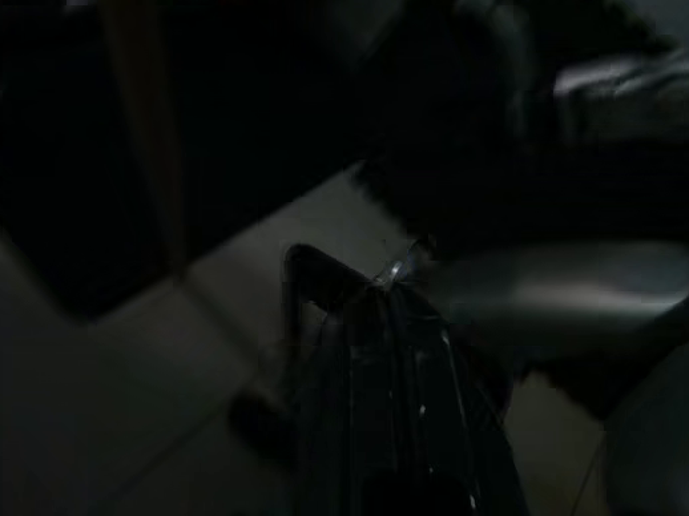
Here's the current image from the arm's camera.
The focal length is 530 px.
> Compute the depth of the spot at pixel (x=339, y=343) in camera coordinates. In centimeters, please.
Approx. 8.9 centimeters
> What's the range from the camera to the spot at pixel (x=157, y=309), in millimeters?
Approx. 828 millimeters
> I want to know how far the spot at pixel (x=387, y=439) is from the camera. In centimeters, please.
Approx. 7.1 centimeters
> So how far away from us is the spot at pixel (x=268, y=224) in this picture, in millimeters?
Approx. 1006 millimeters
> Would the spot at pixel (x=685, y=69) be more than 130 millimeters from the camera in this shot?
Yes
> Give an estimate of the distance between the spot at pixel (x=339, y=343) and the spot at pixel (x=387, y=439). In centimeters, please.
Approx. 2.1 centimeters
